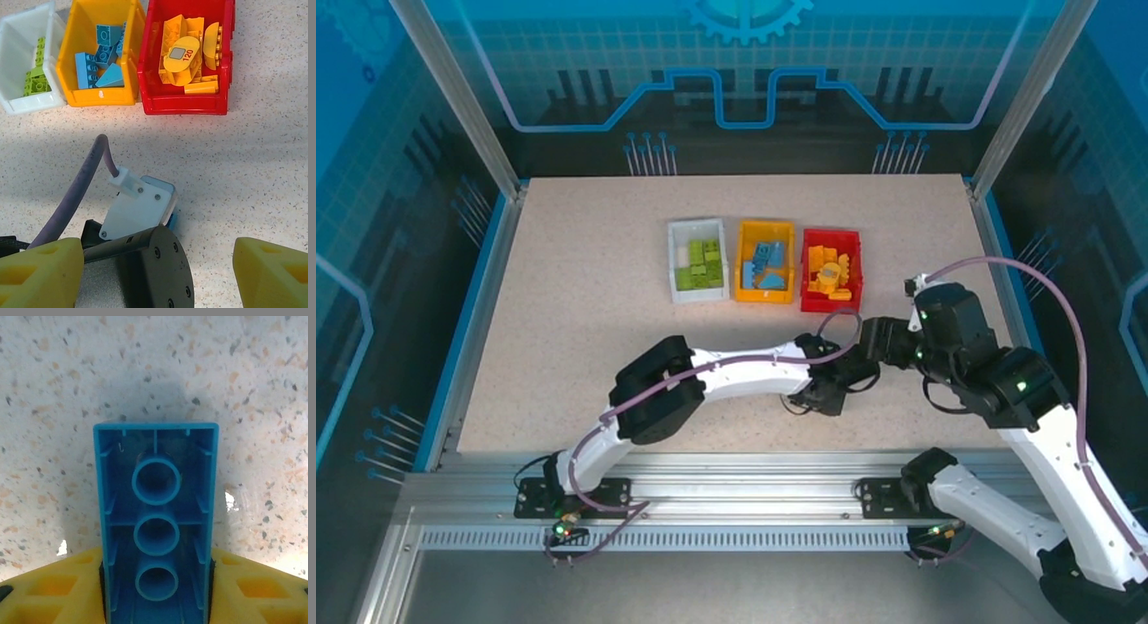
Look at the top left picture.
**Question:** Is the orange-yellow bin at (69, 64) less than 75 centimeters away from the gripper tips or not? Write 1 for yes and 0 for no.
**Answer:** 1

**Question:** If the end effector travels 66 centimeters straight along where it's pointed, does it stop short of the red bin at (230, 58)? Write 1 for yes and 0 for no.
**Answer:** 0

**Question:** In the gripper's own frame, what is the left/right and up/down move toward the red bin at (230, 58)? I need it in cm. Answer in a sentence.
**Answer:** It needs 9 centimeters right and 4 centimeters up.

